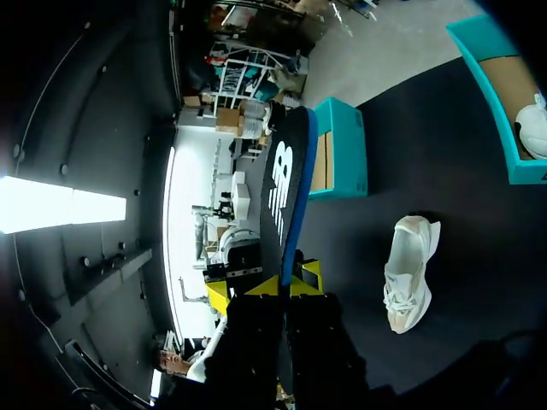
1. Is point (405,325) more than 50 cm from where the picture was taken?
No
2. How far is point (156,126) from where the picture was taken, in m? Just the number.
3.727
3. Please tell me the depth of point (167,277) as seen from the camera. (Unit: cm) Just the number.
388.5
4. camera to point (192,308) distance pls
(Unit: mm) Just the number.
4182
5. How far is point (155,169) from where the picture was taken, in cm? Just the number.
385.6
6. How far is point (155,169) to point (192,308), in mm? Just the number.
4084
